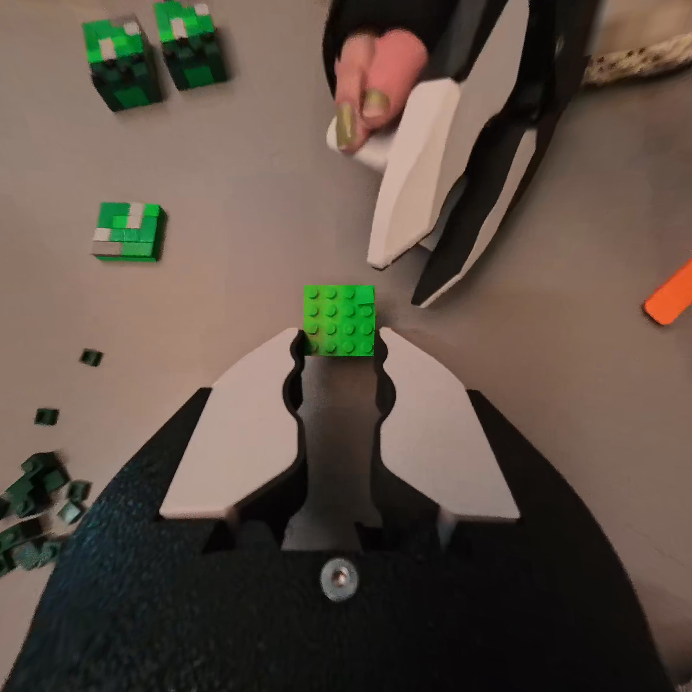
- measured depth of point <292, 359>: 4.2 inches
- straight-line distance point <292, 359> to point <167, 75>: 9.0 inches
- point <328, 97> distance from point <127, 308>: 7.1 inches
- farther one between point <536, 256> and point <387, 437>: Point <536, 256>
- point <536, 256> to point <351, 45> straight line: 5.6 inches
